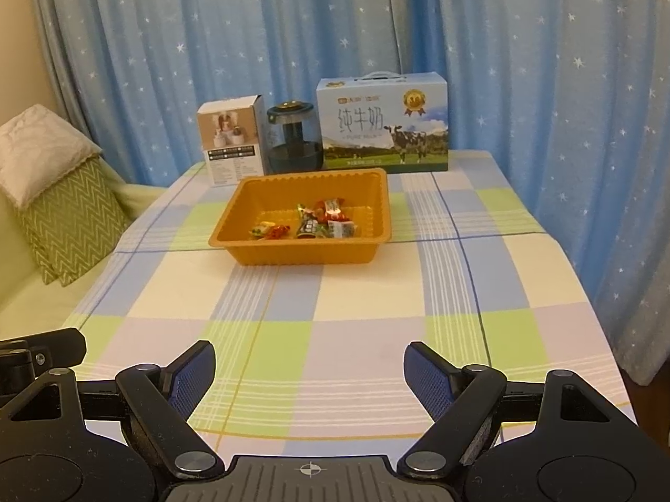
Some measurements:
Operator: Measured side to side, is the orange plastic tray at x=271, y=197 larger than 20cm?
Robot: Yes
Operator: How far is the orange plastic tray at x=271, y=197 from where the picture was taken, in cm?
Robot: Around 74.7cm
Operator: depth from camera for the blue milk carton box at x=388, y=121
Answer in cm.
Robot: Around 78.9cm
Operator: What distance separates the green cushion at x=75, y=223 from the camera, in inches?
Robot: Around 49.8in
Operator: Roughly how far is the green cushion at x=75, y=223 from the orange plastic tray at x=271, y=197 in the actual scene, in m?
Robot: Around 0.942m
